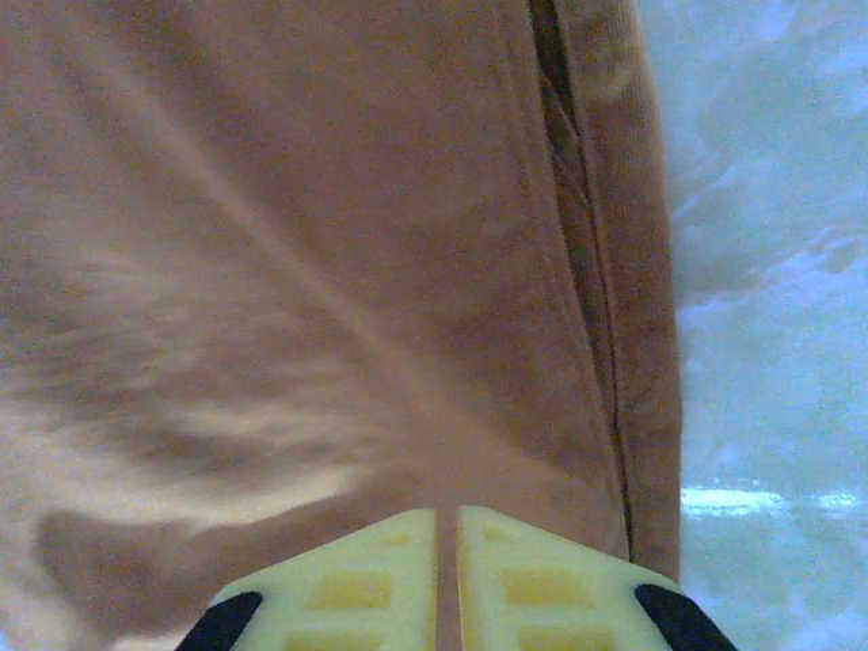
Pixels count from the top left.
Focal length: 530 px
Relative to my fingers, the brown cloth at (335, 254) is on my left.
Along the gripper's pointing direction, the brown cloth at (335, 254) lies ahead of the fingertips by 70 mm.
For the arm to point straight at the brown cloth at (335, 254), its up/down shift in the gripper's own frame is 30 mm up.
